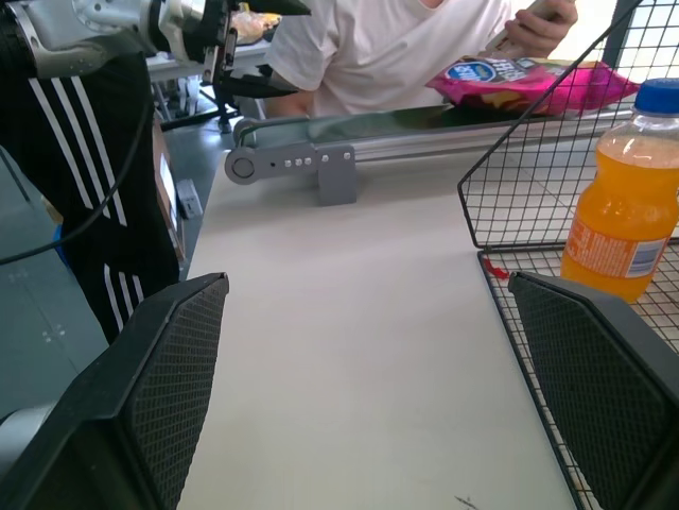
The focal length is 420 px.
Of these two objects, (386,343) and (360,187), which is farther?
(360,187)

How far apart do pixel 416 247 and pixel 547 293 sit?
0.330 metres

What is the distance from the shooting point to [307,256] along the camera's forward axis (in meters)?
0.412

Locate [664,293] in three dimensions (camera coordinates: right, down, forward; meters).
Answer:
(0.262, 0.032, 0.328)

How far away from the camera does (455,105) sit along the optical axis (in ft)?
1.706

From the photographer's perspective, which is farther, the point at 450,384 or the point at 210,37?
the point at 210,37

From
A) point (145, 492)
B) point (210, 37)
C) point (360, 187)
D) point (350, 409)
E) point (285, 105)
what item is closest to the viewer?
point (145, 492)

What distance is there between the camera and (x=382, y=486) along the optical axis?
229 millimetres

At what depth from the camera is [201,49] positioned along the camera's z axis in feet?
1.289

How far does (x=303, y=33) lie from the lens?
0.730 m

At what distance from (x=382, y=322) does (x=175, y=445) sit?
0.271 metres

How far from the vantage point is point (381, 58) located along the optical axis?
0.777 meters

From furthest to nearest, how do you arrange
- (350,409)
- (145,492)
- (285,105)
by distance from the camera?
(285,105) > (350,409) > (145,492)

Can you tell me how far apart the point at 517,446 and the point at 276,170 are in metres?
0.340

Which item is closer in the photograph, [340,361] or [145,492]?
[145,492]

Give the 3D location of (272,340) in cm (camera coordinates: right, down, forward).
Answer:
(-4.9, 6.8, 32.4)

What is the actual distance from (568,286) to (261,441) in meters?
0.226

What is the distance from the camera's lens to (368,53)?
76.7 centimetres

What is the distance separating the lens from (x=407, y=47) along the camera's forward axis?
2.524 ft

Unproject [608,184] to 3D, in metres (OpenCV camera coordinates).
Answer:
(0.182, -0.046, 0.276)

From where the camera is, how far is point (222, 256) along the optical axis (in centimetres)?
42.5

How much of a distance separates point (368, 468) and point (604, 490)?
0.629 feet

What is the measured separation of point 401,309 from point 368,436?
0.114 m
